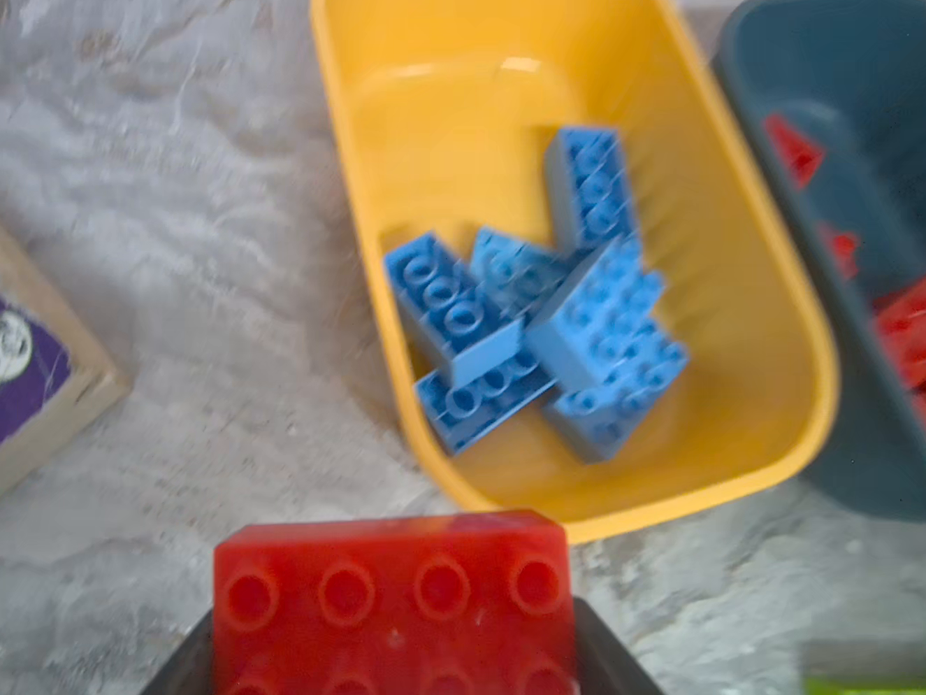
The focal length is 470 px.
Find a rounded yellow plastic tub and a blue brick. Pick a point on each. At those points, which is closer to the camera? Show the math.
Rounded yellow plastic tub: at (489, 37), depth: about 25.7 cm
Blue brick: at (457, 322), depth: about 18.7 cm
Comparison: 18.7 < 25.7
Closer to the camera: blue brick
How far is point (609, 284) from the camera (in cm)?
19.6
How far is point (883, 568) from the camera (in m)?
0.224
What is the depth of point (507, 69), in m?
0.269
